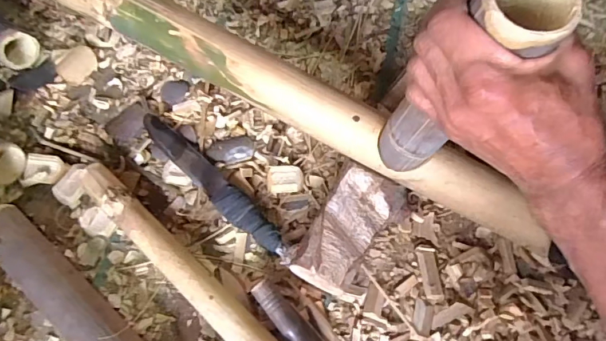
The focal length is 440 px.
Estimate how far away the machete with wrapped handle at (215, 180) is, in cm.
56.3
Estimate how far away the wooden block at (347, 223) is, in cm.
51.1
